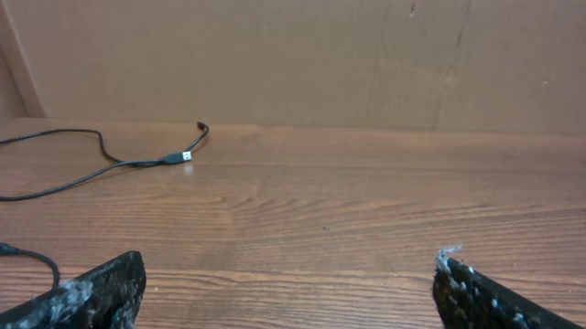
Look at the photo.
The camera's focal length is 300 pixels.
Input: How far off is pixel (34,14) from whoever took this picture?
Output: 20.4 in
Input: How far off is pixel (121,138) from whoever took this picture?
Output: 21.3 in
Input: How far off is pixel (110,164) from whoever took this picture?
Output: 18.2 in
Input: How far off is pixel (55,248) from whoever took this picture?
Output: 12.3 in
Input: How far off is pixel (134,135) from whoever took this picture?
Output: 21.9 in
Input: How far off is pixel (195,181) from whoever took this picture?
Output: 16.9 in
